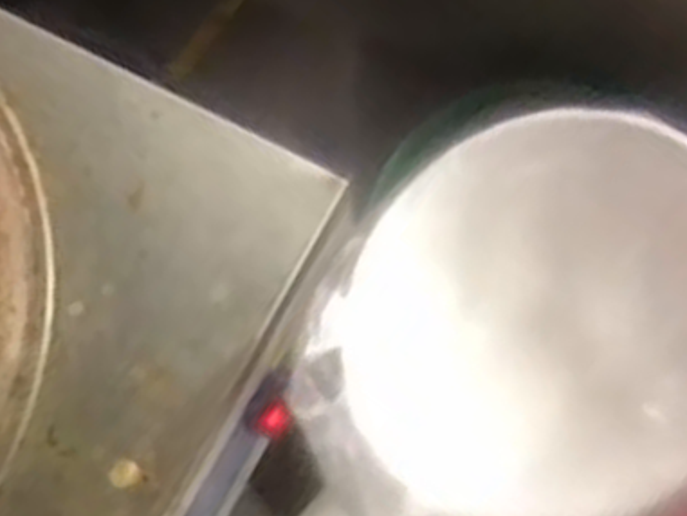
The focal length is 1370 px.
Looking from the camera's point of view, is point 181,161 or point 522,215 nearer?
point 522,215

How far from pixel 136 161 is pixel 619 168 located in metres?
0.332

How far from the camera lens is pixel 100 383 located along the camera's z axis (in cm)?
75.4

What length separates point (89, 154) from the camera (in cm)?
78.0

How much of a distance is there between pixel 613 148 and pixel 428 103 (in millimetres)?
780

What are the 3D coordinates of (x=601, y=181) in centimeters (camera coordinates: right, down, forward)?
(10.2, -3.0, 54.0)

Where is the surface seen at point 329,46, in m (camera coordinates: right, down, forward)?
(-0.014, -0.206, 1.336)

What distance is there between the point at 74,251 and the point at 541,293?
1.001 feet

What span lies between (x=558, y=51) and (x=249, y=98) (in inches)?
15.75

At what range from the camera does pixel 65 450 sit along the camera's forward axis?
74.4 cm

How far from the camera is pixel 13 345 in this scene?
2.421 feet

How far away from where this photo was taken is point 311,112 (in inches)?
56.47

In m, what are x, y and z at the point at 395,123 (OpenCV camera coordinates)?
(0.053, -0.136, 1.385)

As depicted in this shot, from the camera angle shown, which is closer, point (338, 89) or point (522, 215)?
point (522, 215)

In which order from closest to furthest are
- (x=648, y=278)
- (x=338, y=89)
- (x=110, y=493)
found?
(x=648, y=278)
(x=110, y=493)
(x=338, y=89)

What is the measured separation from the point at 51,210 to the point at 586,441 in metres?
0.354

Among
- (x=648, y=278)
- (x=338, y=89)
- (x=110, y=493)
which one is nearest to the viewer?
(x=648, y=278)

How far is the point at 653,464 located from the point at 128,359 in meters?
0.358

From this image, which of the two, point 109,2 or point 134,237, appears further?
point 109,2

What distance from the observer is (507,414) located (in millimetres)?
583

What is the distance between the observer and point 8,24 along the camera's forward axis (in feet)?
2.602

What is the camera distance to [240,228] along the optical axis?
29.83 inches

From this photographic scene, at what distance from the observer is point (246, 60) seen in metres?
1.406
